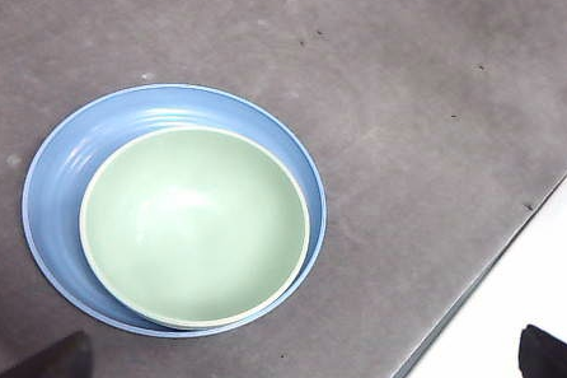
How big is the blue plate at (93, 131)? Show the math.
True span: about 20.2 cm
Opposite edges: (23, 210), (326, 210)
Span in the image = 326 - 23 = 303 px
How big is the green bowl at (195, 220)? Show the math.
True span: about 14.3 cm
Opposite edges: (118, 150), (270, 302)
Span in the image = sqrt((270 - 118)^2 + (302 - 150)^2) = 215 px
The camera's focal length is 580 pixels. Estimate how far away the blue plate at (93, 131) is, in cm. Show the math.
Distance from the camera = focal length * true span / span in the image = 580 * 20.2 / 303 = 38.7 cm
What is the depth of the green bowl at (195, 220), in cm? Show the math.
Distance from the camera = focal length * true span / span in the image = 580 * 14.3 / 215 = 38.6 cm
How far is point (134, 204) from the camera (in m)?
0.397
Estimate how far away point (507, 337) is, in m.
0.427
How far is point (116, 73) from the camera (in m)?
0.468
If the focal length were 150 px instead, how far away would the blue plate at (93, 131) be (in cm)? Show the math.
Distance from the camera = focal length * true span / span in the image = 150 * 20.2 / 303 = 10.0 cm
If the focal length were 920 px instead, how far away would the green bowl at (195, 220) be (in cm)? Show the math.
Distance from the camera = focal length * true span / span in the image = 920 * 14.3 / 215 = 61.2 cm
